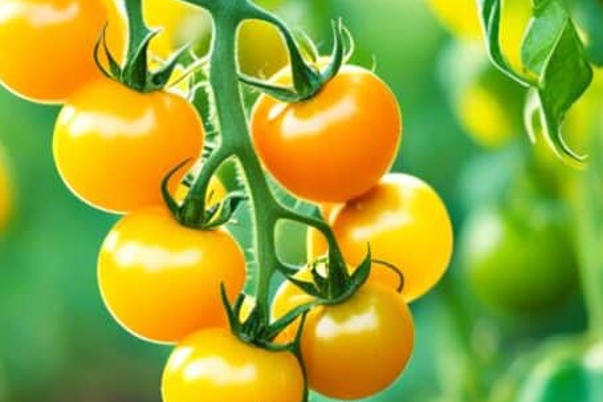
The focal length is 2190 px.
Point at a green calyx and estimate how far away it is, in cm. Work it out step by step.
Location: (308, 69)
Opposite edges: (267, 94), (351, 39)
Span in the image = √((351 - 267)² + (94 - 39)²) = 100 px
True span ≈ 1.9 cm
Depth = focal length · true span / span in the image = 2190 · 1.9 / 100 = 41.6 cm
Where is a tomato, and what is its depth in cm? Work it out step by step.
Location: (125, 143)
Opposite edges: (53, 155), (203, 132)
Span in the image = √((203 - 53)² + (155 - 132)²) = 152 px
True span ≈ 2.7 cm
Depth = focal length · true span / span in the image = 2190 · 2.7 / 152 = 38.9 cm
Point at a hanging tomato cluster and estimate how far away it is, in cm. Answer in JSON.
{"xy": [191, 220], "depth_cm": 39.4}
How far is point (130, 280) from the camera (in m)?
0.392
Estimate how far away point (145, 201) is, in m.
0.402
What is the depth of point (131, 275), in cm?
39.2
